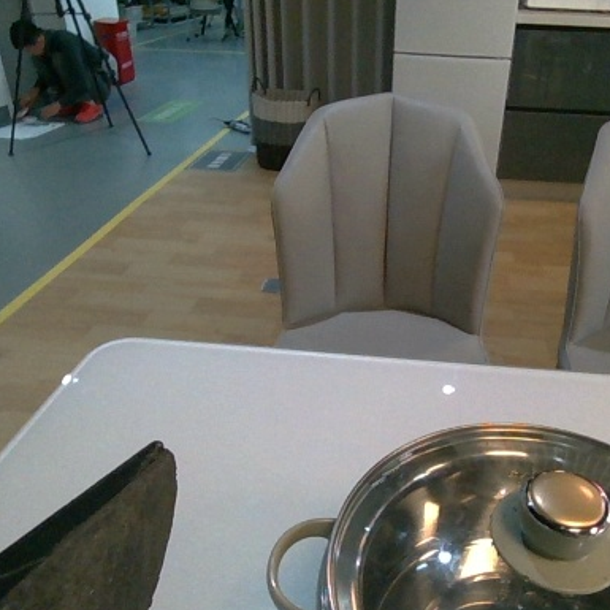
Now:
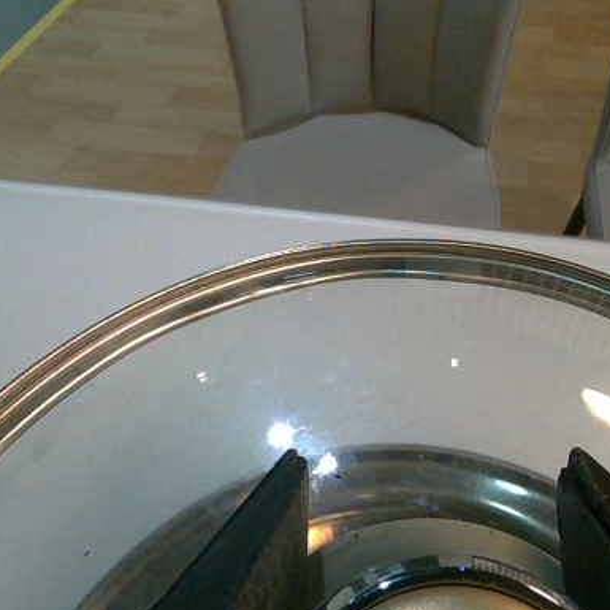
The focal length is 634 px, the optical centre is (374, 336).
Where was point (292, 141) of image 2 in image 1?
[323, 332]
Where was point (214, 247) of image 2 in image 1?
[318, 381]
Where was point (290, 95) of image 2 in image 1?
[321, 297]
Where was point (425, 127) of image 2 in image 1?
[428, 321]
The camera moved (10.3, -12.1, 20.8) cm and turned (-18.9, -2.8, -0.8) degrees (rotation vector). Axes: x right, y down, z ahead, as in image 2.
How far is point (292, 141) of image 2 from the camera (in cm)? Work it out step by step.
Match in image 1: (323, 332)
Lens distortion: small
Corrected for the turn = (323, 332) rotated by (18.9, 2.8, 0.8) degrees = (354, 114)
Parallax in x = 354 - 292 = 62 px
Pixels from centre = 354 - 374 = -20 px
Depth = (focal length * move right - pixels from centre * move ahead) / parallax = (634 * 10.3 - (-20) * 20.8) / 62 = (6530.2 - (-416)) / 62 = 6946.2 / 62 = 112.0 cm
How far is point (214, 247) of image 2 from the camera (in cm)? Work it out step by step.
Match in image 1: (318, 381)
Lens distortion: small
Corrected for the turn = (318, 381) rotated by (18.9, 2.8, 0.8) degrees = (349, 168)
Parallax in x = 349 - 214 = 135 px
Pixels from centre = 349 - 374 = -25 px
Depth = (focal length * move right - pixels from centre * move ahead) / parallax = (634 * 10.3 - (-25) * 20.8) / 135 = (6530.2 - (-520)) / 135 = 7050.2 / 135 = 52.2 cm
